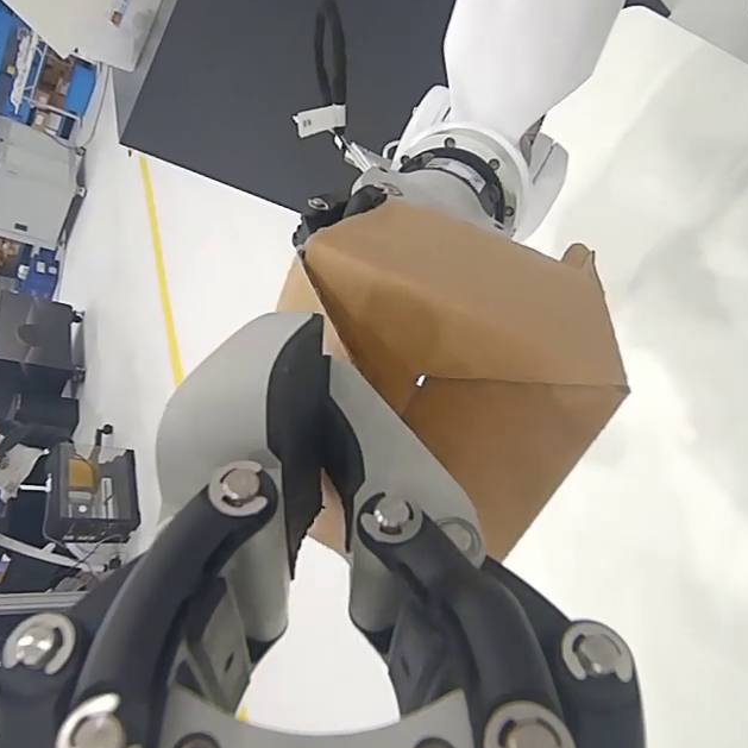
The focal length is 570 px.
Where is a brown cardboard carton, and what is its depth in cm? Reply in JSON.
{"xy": [510, 344], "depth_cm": 13.2}
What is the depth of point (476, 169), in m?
0.283
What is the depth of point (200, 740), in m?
0.063
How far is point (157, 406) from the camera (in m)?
3.032
